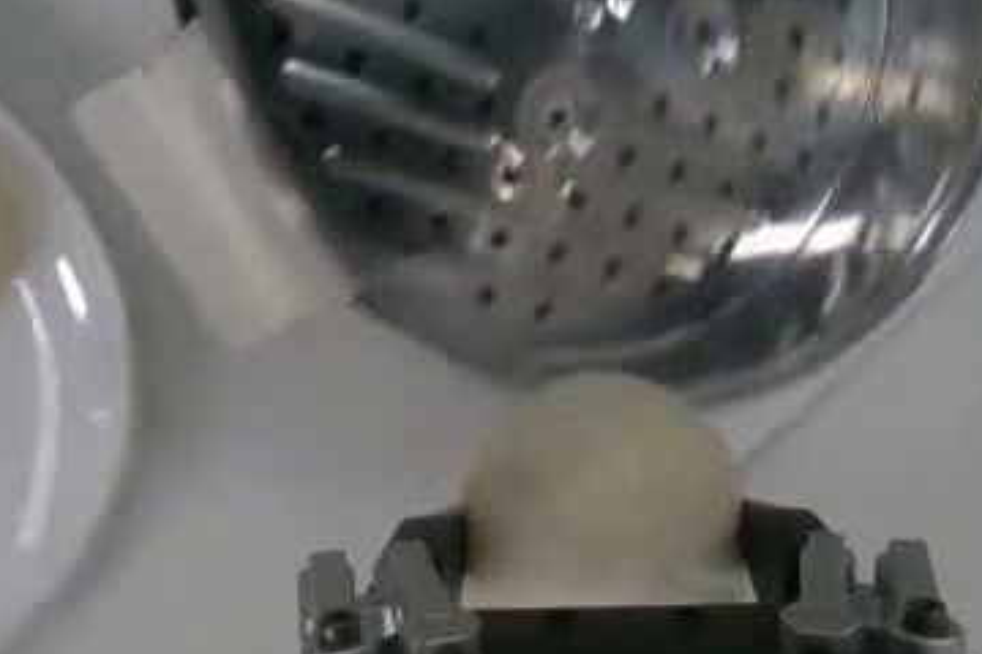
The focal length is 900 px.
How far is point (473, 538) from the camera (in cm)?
23.4
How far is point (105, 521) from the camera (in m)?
0.434
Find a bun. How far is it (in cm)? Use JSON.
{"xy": [604, 486], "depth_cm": 23.2}
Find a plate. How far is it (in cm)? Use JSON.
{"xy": [61, 407], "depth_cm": 41.1}
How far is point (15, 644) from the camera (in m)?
0.426
